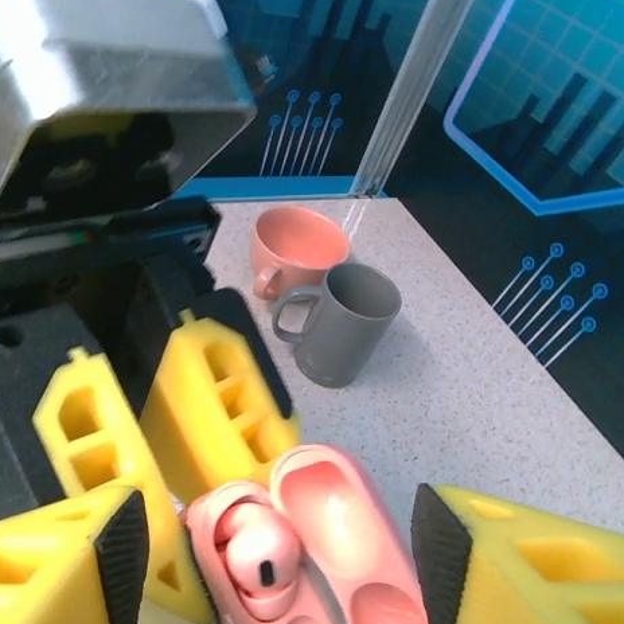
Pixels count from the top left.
Question: Is the closest approach of the TCP's axis to the small salmon-pink earbud near <260, 539> within 4 centimetres?
Answer: Yes.

Question: Estimate how far from the lens the small salmon-pink earbud near <260, 539> is.
Answer: Approx. 10.7 centimetres.

